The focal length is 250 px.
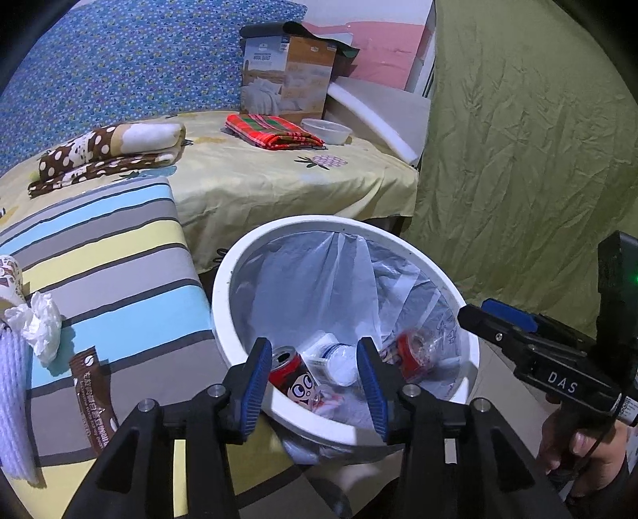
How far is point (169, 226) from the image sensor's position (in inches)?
8.58

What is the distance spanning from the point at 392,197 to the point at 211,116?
97.1 cm

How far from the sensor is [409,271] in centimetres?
28.0

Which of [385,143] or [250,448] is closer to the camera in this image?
[250,448]

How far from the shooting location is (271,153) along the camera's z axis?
653 millimetres

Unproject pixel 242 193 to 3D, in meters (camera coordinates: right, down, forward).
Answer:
(-0.155, -0.183, 0.483)

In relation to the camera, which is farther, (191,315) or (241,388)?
(191,315)

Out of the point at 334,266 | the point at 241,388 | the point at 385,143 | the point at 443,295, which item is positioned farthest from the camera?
the point at 385,143

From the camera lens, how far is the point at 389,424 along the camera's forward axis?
0.063 metres

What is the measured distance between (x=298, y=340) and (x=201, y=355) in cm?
17.5

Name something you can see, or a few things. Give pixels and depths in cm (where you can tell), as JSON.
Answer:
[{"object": "white bin", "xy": [223, 303], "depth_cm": 15.7}, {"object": "crushed bottle", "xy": [339, 360], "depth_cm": 26.2}, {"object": "crumpled tissue", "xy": [37, 323]}, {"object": "bed", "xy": [278, 176], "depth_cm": 54.3}, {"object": "brown sachet", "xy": [94, 399]}, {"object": "striped bench", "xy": [119, 255], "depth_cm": 17.3}]

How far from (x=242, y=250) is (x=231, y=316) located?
68 mm

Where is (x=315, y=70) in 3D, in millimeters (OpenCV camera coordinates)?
(-3, -980, 844)

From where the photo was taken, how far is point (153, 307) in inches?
5.91

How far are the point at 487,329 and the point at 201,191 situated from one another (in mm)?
504

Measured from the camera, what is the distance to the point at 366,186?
697 mm

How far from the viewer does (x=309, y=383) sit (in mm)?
241

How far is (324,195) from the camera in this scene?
0.612 meters
